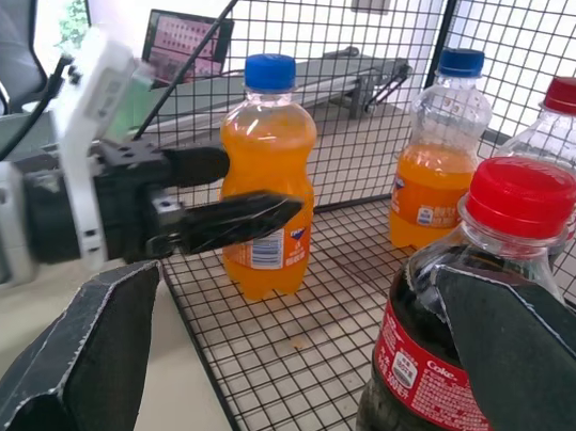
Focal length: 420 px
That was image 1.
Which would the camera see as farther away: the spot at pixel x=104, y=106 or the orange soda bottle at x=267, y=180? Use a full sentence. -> Of the spot at pixel x=104, y=106 and the orange soda bottle at x=267, y=180, the more remote from the camera is the orange soda bottle at x=267, y=180.
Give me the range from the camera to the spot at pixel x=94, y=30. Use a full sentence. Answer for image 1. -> The distance from the camera to the spot at pixel x=94, y=30 is 18.2cm.
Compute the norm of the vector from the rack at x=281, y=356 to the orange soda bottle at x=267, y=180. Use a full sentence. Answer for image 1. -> The distance of the rack at x=281, y=356 from the orange soda bottle at x=267, y=180 is about 11.6cm.
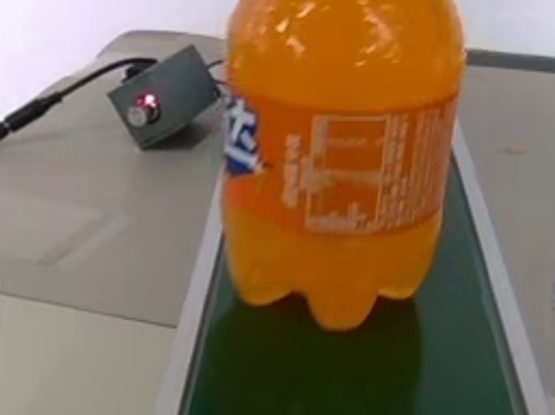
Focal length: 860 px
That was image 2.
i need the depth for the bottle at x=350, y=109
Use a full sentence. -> Looking through the camera, the bottle at x=350, y=109 is about 21.3cm away.
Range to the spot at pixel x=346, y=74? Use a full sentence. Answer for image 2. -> From the lens, the spot at pixel x=346, y=74 is about 21.1cm away.
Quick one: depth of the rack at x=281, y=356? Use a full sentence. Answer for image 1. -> Along the camera's viewing axis, the rack at x=281, y=356 is 27.5cm out.
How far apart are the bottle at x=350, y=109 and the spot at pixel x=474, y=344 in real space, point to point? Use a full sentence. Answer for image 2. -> Measured in 3D, the distance from the bottle at x=350, y=109 to the spot at pixel x=474, y=344 is 7.0cm.
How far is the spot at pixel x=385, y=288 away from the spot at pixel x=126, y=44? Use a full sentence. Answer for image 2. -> The spot at pixel x=126, y=44 lies at a distance from the spot at pixel x=385, y=288 of about 48.1cm.
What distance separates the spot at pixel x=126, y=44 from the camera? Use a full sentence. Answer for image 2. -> Relative to the camera, the spot at pixel x=126, y=44 sits at a depth of 66.9cm.
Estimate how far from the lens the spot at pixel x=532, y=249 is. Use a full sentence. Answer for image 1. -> The picture puts the spot at pixel x=532, y=249 at a depth of 14.9cm.
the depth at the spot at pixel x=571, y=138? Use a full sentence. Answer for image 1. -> Along the camera's viewing axis, the spot at pixel x=571, y=138 is 26.1cm out.
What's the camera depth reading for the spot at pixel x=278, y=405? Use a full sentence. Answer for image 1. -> The distance from the camera to the spot at pixel x=278, y=405 comes out to 24.5cm.
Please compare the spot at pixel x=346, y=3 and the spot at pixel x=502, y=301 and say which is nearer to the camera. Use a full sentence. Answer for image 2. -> From the camera's viewpoint, the closer of the spot at pixel x=346, y=3 and the spot at pixel x=502, y=301 is the spot at pixel x=346, y=3.
